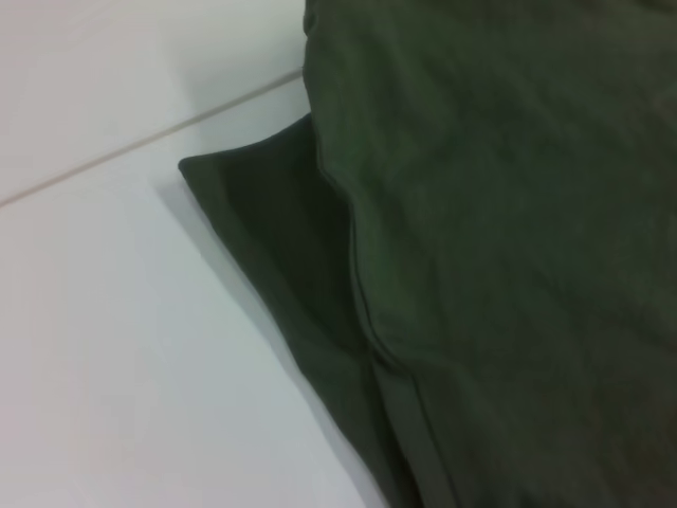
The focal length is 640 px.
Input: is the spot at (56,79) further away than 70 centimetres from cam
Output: No.
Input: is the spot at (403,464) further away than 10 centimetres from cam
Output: Yes.
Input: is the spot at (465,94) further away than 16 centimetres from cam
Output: Yes.
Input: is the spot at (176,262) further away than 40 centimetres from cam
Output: No.
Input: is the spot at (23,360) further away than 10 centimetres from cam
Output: Yes.
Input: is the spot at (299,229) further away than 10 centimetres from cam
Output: Yes.
